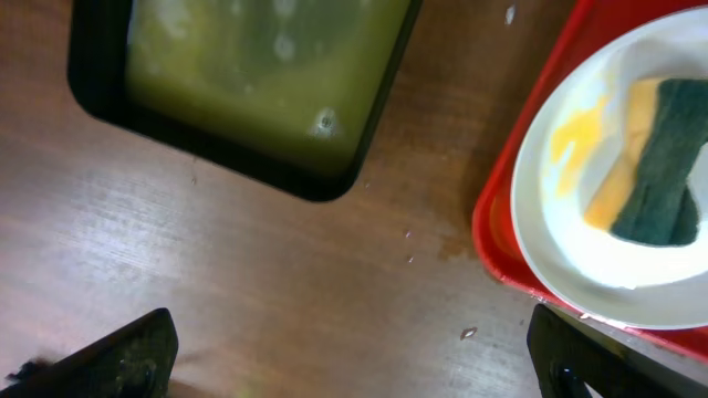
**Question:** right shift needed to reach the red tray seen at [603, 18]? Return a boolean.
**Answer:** True

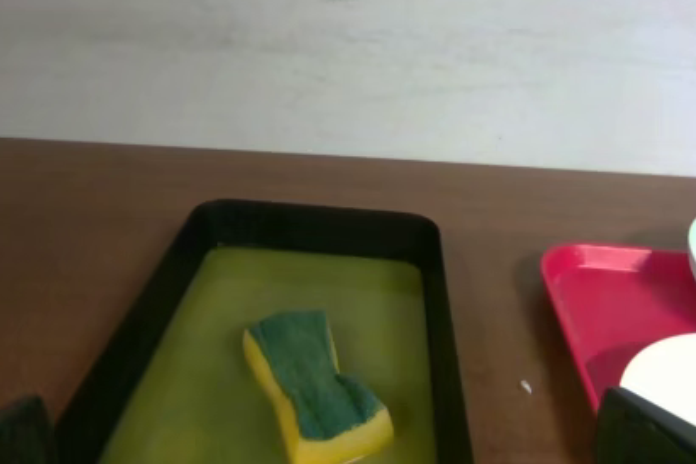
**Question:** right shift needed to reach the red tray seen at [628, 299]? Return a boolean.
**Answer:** True

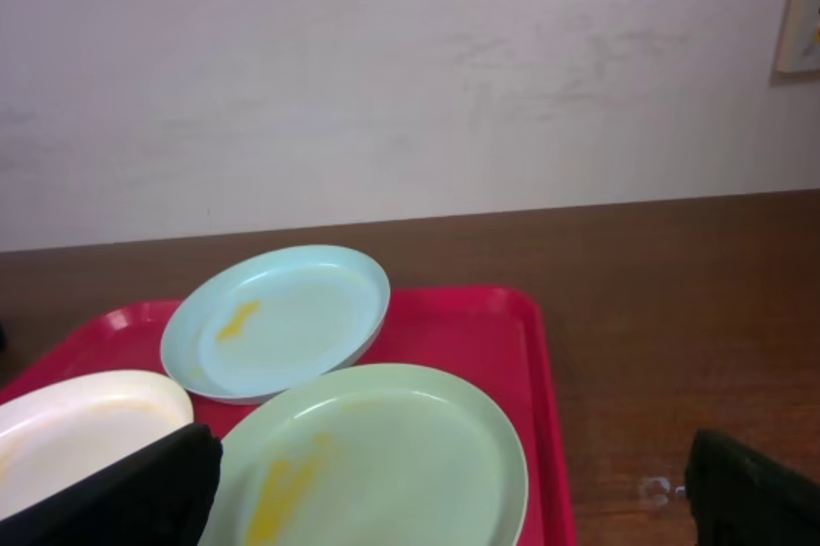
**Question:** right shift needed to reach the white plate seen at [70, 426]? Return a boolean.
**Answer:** False

